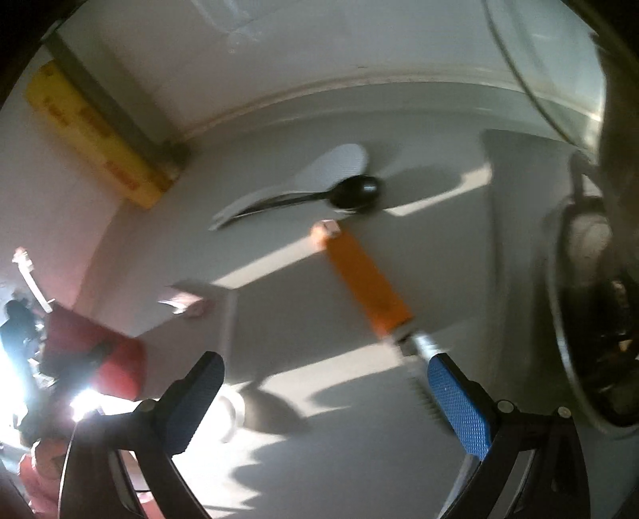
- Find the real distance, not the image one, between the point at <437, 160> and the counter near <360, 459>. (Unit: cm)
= 27.3
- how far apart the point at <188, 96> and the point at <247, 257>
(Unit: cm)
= 38.8
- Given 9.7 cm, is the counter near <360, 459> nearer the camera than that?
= no
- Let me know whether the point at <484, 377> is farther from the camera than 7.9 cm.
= yes
